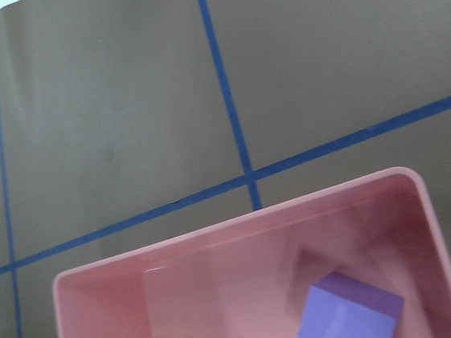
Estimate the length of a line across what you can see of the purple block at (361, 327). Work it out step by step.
Real span ≈ 6.3 cm
Edges: (303, 312), (393, 336)
Span in the image = √((393 - 303)² + (336 - 312)²) = 93 px
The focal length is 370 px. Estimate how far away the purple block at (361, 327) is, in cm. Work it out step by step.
Distance from the camera = focal length · real span / span in the image = 370 · 6.3 / 93 = 25.1 cm
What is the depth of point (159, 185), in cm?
43.2
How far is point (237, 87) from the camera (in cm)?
39.4
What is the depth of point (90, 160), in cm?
48.6
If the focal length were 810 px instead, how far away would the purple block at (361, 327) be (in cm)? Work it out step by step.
Distance from the camera = focal length · real span / span in the image = 810 · 6.3 / 93 = 54.9 cm
